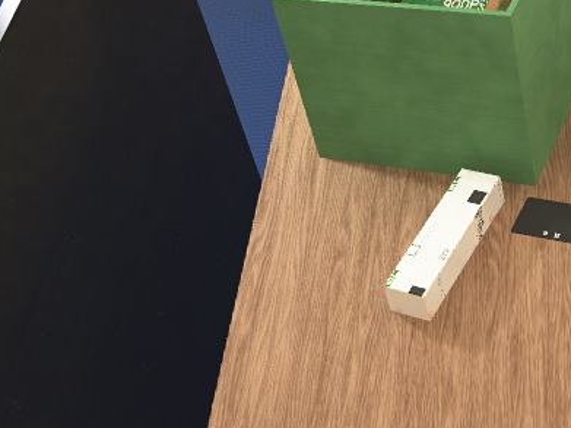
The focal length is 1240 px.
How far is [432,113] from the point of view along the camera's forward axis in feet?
4.255

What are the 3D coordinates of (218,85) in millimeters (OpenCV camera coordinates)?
(-103, -199, 1951)

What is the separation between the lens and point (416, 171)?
136.9cm

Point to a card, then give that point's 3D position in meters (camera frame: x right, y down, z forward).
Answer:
(558,221), at (0.281, 0.007, 1.258)

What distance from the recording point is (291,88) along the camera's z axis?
153.7 centimetres

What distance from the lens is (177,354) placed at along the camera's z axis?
1686mm

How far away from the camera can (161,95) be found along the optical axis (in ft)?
5.618

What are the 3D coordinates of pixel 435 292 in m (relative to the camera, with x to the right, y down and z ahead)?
(0.147, 0.077, 1.202)

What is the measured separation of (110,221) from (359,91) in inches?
14.69

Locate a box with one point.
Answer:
(444, 244)

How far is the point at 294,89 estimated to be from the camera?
1.533 meters

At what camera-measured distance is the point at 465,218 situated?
124.4cm

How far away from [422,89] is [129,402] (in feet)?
1.780

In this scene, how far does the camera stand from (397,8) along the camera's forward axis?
1.217 m

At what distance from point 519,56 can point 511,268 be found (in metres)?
0.210
